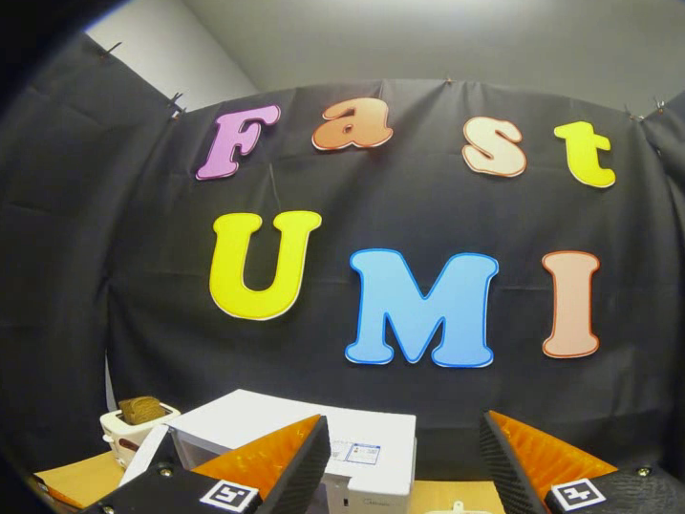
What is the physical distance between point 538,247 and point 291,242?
0.594m

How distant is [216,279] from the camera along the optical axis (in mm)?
772

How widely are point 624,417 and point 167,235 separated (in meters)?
1.436

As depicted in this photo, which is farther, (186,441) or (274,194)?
(274,194)

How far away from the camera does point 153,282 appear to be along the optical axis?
0.828 meters

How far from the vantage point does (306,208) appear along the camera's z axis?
76.9 cm

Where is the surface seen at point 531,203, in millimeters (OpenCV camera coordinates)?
(455, -167, 639)

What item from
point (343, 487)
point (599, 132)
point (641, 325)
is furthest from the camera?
point (599, 132)

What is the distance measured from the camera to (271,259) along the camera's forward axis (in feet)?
2.474

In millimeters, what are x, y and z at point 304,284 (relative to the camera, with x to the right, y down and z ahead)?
(-92, 71, 720)

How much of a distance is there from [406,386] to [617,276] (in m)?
0.617

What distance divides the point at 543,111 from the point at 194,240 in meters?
1.147

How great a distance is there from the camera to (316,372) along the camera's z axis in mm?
660

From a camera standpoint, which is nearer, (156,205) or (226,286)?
(226,286)

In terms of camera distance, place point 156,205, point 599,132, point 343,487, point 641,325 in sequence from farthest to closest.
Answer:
point 156,205 > point 599,132 > point 641,325 > point 343,487

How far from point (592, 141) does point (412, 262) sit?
723 mm

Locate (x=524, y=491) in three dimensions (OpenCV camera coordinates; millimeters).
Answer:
(53, 84, 55)

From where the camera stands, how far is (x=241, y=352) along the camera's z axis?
0.711m

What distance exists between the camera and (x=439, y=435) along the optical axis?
1.819 feet

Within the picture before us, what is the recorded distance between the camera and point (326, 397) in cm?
64.1

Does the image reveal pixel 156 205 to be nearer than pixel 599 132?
No

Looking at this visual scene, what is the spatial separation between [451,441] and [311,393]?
0.354 meters

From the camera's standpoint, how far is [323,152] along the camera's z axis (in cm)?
80.9
